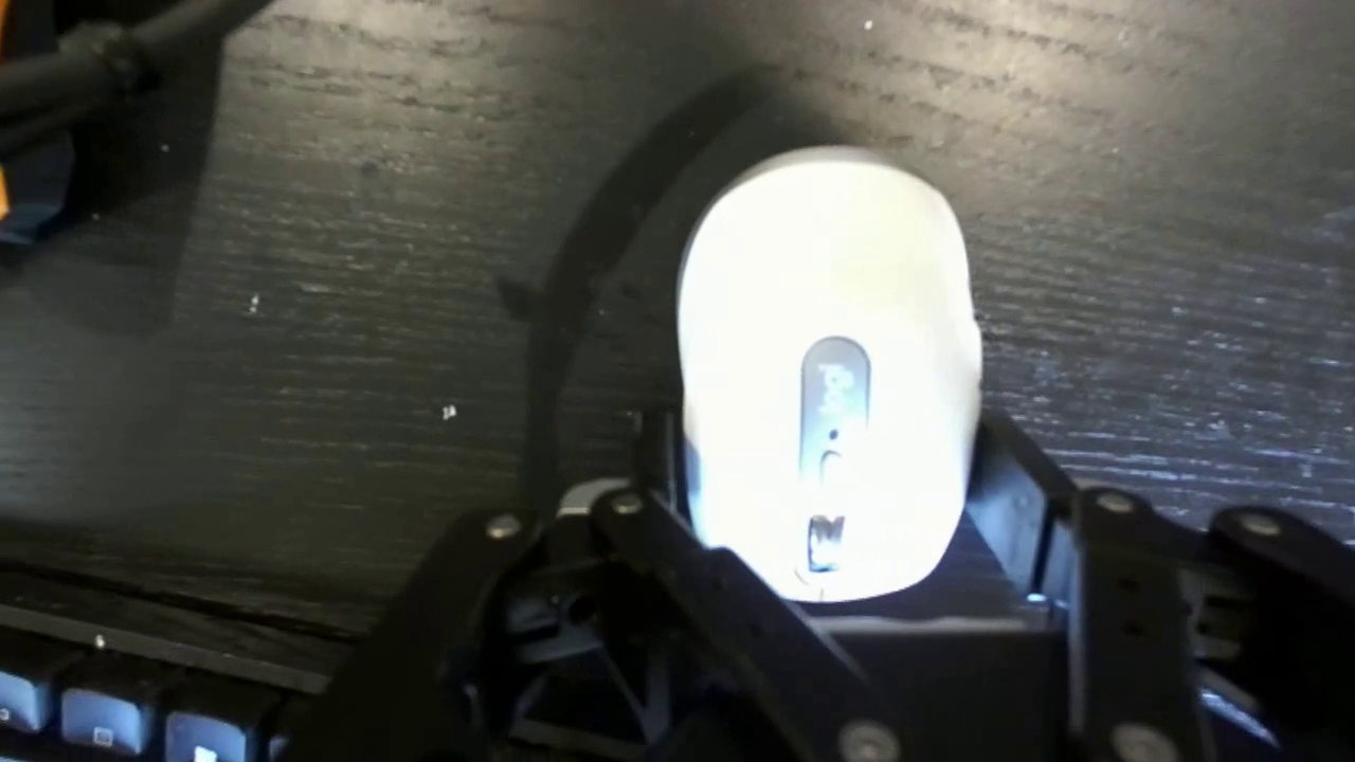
Query: Measured side to side, is the white mouse larger than 100 mm? True or false?
Result: false
Query: So how long's the white mouse? Reply in plain English.
Result: Estimated 87 mm.
Query: Please report the distance between the lens and the white mouse. Reply in plain English.
Result: I'd estimate 141 mm.
